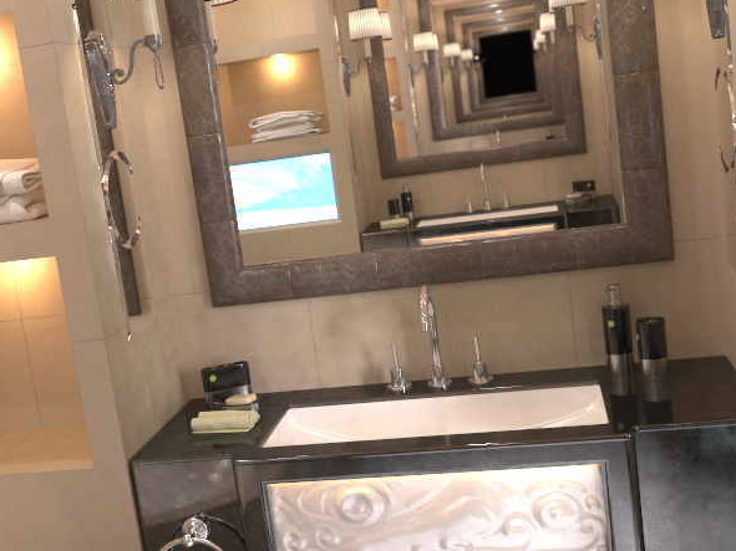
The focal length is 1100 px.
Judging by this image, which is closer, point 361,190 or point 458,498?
point 458,498

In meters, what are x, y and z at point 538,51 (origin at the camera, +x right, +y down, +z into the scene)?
(0.39, -0.52, 2.61)

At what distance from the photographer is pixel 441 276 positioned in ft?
8.91

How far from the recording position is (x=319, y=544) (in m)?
2.36

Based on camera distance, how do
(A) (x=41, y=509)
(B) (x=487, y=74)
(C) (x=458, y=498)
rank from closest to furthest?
1. (C) (x=458, y=498)
2. (A) (x=41, y=509)
3. (B) (x=487, y=74)

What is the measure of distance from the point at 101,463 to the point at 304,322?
25.9 inches

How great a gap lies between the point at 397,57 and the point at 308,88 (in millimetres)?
228

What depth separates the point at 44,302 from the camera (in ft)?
9.11

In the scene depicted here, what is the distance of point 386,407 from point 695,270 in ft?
2.59

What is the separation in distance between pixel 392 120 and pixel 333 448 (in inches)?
32.6

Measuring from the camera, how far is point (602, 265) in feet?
8.75

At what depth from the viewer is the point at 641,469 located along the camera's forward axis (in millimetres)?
2262

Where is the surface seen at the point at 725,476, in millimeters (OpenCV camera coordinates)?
(700, 398, 2243)

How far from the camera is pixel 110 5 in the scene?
8.60 feet

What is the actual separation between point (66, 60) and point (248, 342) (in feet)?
2.91

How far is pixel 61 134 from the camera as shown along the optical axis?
2.30 metres

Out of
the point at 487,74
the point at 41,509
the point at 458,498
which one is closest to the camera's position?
the point at 458,498

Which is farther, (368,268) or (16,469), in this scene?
(368,268)

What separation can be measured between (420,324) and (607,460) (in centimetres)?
53

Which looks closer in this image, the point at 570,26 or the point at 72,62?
the point at 72,62

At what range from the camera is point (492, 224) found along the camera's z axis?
2692 millimetres

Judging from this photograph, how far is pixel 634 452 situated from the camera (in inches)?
87.2

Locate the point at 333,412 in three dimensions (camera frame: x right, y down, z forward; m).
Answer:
(-0.09, 0.34, 2.71)
